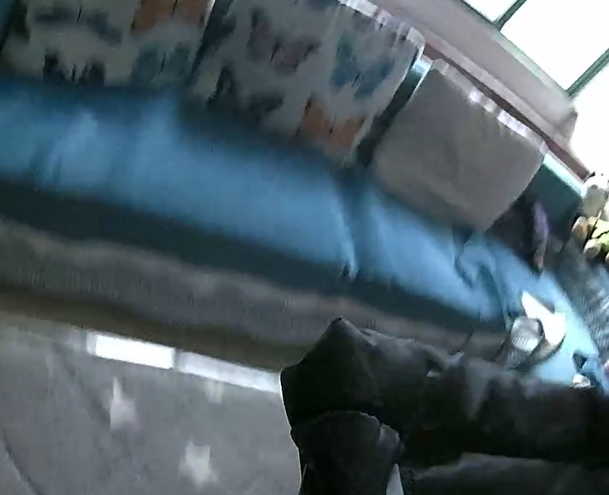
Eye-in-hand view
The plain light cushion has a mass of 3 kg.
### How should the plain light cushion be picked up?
Pinch a soft corner and lift gently.

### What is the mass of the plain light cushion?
The plain light cushion has a mass of 3 kg.

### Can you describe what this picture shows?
A tilted, slightly blurry view of a blue sofa with patterned and plain cushions, a bright window behind it, and a dark object in the foreground.

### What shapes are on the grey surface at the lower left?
It has pale star shapes on it.

### If I'm looking through this camera, how far away is the blue sofa at (x=123, y=159)?
1.07 m

### Estimate depth: pixel (x=583, y=99).
2.79 m

### Compute the depth of pixel (x=403, y=120) in camera coordinates.
1.62 m

